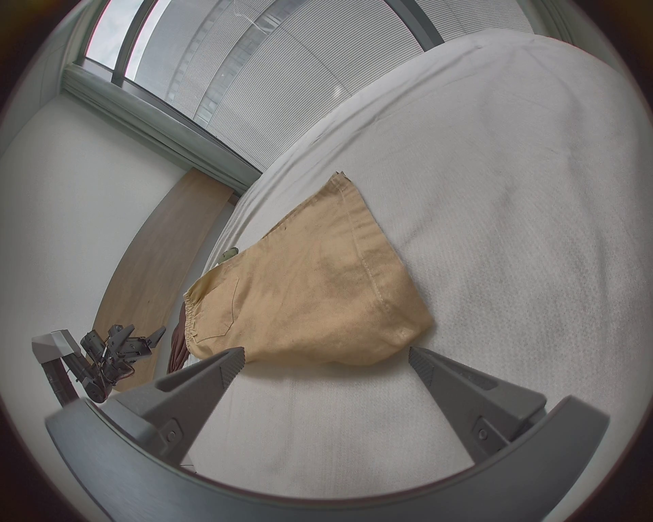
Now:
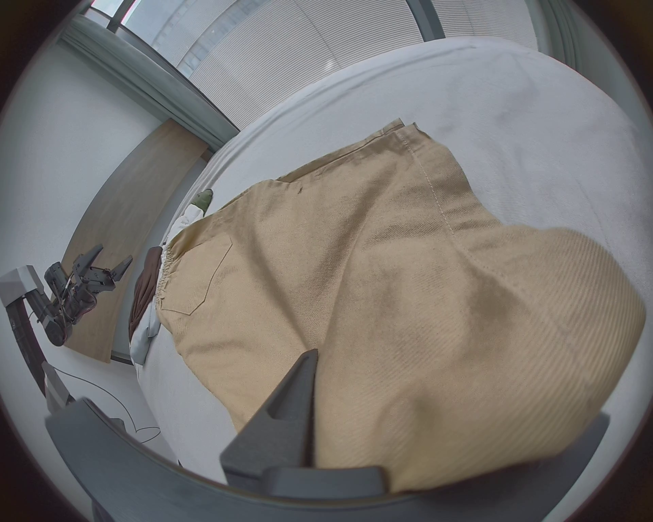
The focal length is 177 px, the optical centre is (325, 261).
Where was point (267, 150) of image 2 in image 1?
[284, 211]
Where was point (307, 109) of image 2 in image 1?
[320, 157]
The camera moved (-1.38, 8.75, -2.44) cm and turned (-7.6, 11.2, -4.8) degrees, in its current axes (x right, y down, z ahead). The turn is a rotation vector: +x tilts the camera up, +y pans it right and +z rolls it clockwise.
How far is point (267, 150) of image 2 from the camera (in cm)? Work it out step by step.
Same point in image 1: (284, 211)
Lens distortion: too large to triangulate
Depth by eye ≈ 35.3 cm
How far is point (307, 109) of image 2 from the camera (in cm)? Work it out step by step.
Same point in image 1: (320, 157)
Lens distortion: too large to triangulate
Depth by eye ≈ 36.5 cm
